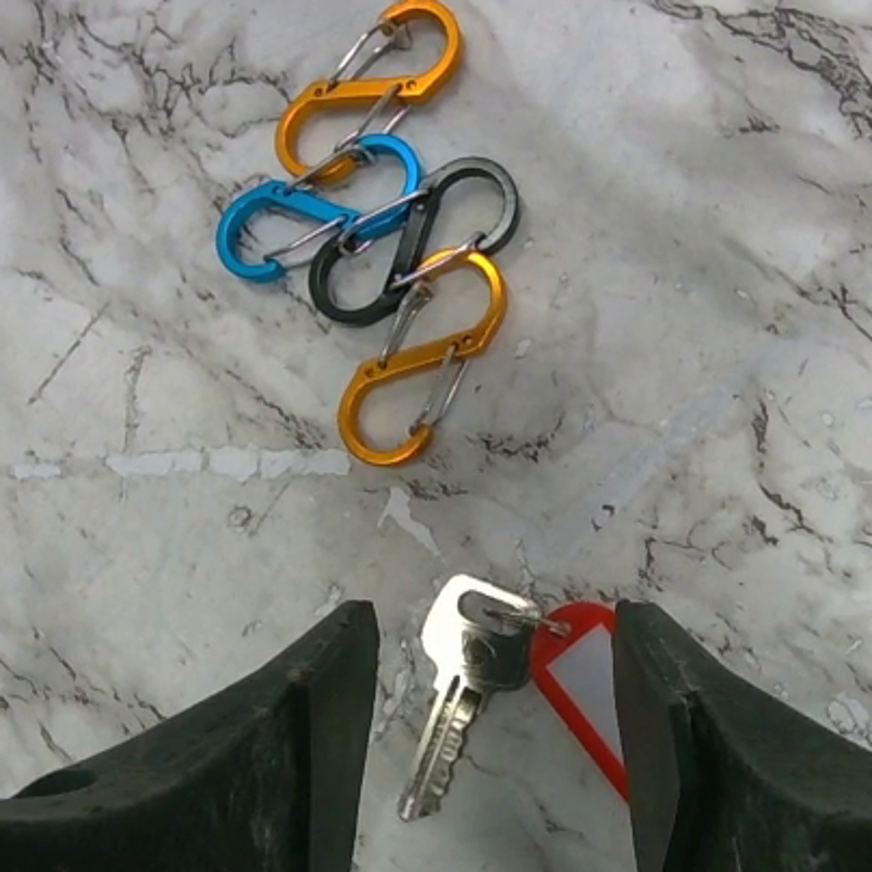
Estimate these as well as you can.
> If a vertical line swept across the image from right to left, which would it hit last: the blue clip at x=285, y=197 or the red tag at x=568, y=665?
the blue clip
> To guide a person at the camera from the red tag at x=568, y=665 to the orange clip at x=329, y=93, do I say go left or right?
left
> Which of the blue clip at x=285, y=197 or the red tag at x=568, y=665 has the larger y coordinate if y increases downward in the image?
the red tag
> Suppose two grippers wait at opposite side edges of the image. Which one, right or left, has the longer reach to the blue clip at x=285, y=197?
right
